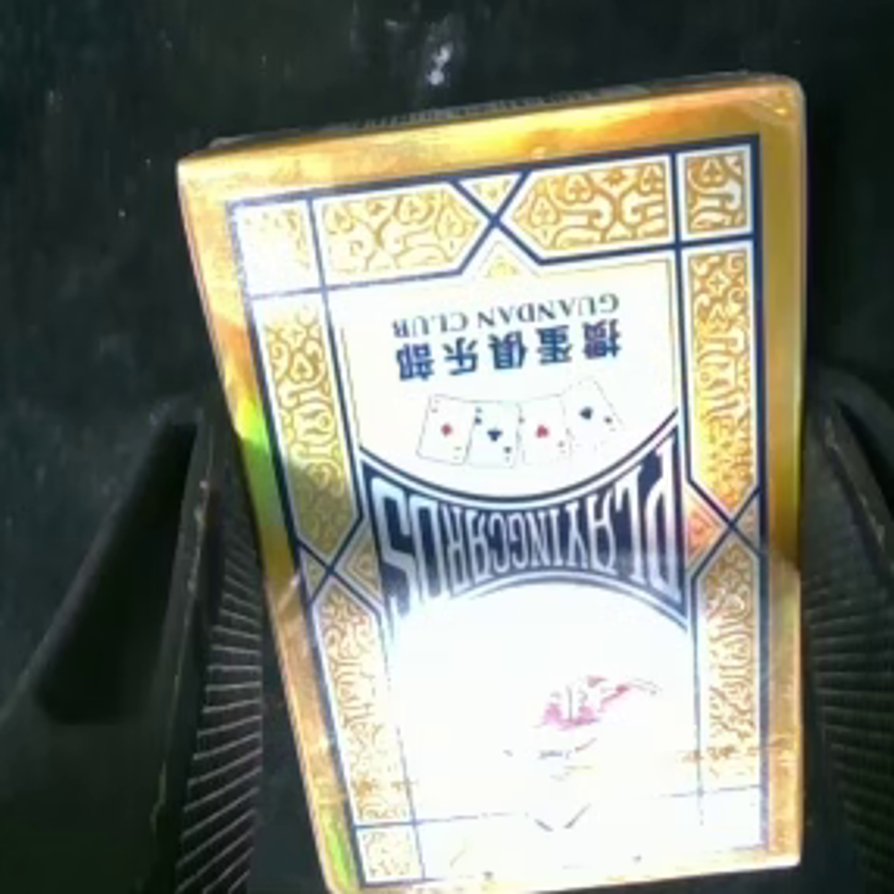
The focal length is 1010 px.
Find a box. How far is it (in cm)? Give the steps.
Location: (501, 276)
Opposite edges: (262, 530), (799, 465)
Apparent size = sqrt((799 - 262)^2 + (530 - 465)^2) = 541 px
Actual size ≈ 6.2 cm
Distance from the camera = focal length * actual size / apparent size = 1010 * 6.2 / 541 = 11.6 cm
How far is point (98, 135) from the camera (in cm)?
11.6
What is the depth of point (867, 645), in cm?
9.8
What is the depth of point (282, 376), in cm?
11.0
